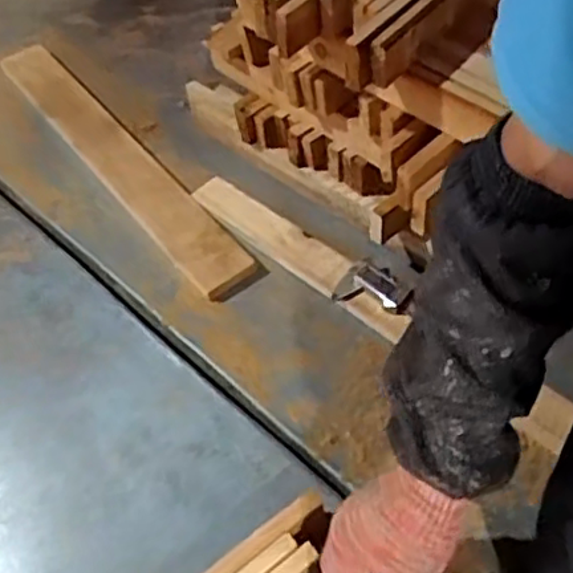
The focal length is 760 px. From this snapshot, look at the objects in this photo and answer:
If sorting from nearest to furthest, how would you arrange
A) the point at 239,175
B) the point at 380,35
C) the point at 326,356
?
the point at 380,35
the point at 326,356
the point at 239,175

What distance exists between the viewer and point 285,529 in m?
0.64

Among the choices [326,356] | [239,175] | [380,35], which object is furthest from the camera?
[239,175]

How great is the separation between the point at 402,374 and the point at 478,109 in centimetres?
27.8

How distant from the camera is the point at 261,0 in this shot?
72.1 cm

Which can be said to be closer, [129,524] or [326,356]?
[129,524]

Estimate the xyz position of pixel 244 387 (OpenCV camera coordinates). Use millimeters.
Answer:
(-41, 101, 782)

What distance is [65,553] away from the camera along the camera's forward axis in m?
0.69

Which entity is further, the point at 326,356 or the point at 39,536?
the point at 326,356

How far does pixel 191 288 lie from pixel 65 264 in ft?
0.50

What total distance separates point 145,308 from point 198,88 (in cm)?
32.3

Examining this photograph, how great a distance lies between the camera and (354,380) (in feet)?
2.52

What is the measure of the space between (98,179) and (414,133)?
1.414ft

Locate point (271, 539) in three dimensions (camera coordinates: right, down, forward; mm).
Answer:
(-11, 204, 632)

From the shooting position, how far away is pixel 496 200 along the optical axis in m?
0.45

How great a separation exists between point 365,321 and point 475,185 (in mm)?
357

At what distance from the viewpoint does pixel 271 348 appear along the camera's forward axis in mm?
803

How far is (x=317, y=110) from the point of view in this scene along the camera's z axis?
2.746 feet

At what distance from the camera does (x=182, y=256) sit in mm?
880

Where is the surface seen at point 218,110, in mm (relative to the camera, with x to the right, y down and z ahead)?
(-88, -232, 993)

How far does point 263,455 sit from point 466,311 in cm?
30.7

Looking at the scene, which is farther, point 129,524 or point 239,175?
point 239,175

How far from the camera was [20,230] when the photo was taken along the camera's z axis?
0.91 m
